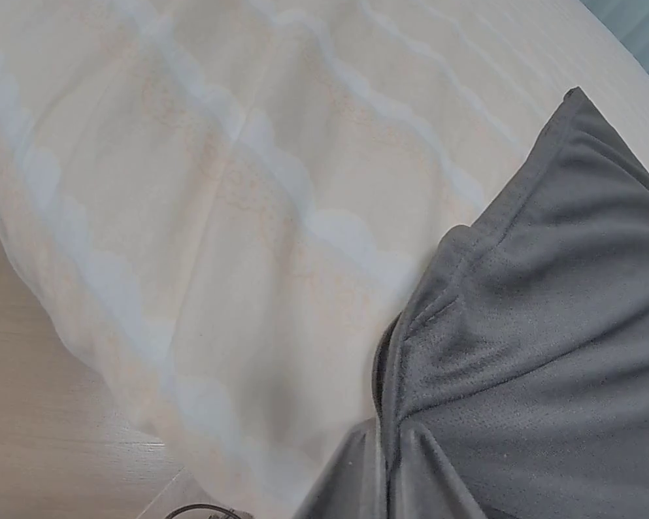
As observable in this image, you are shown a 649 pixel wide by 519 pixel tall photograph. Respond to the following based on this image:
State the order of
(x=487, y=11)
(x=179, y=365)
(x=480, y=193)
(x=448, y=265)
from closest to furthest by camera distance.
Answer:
(x=179, y=365), (x=448, y=265), (x=480, y=193), (x=487, y=11)

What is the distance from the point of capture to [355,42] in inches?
6.93

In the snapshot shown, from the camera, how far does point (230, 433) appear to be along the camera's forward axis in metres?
0.098

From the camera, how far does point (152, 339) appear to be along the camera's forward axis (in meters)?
0.102

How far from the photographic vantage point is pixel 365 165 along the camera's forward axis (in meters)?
0.141

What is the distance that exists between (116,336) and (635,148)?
1.676 ft

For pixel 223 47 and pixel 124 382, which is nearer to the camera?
pixel 124 382

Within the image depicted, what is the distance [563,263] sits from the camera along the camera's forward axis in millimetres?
147

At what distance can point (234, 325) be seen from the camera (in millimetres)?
106

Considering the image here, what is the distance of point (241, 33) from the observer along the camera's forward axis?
5.93 inches

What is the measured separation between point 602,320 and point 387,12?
0.800ft

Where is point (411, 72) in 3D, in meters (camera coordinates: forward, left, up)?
(0.181, -0.049, 0.112)

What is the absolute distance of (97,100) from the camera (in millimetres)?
118

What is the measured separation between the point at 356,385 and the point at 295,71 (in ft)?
0.456

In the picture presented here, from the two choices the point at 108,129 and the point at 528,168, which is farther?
the point at 528,168

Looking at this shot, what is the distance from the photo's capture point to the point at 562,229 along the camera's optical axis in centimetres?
15.5

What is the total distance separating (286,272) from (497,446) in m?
0.100

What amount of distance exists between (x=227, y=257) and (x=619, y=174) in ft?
0.949

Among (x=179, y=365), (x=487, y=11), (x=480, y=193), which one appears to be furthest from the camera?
(x=487, y=11)

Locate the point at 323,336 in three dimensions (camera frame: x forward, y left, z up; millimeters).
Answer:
(111, 1, -25)

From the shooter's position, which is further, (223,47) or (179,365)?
(223,47)

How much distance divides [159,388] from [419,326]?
3.48 inches

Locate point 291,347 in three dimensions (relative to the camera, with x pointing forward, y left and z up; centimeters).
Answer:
(10.7, 1.1, -2.8)
